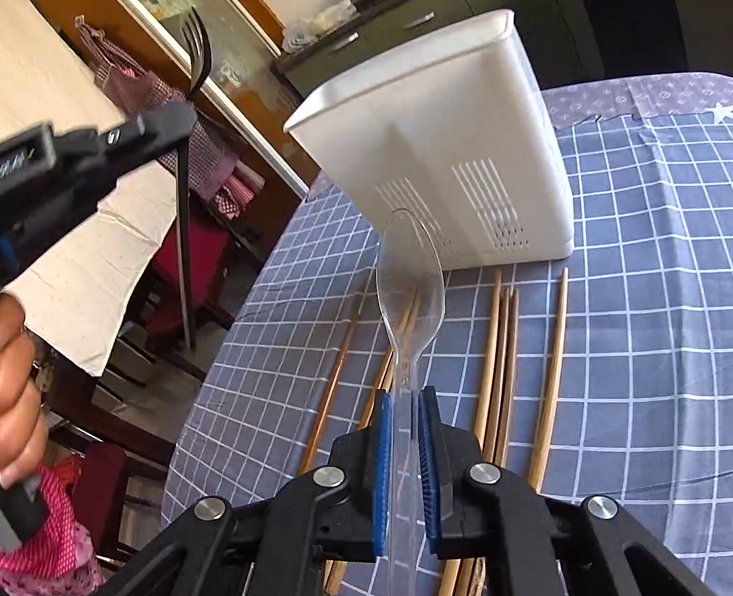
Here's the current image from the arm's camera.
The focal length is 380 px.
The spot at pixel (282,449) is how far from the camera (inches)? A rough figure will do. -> 11
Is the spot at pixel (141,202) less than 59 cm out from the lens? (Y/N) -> N
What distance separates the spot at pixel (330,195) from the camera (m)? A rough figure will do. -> 0.49
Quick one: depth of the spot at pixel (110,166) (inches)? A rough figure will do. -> 5
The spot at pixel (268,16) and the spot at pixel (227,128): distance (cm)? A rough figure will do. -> 106
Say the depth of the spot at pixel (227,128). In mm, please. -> 1176
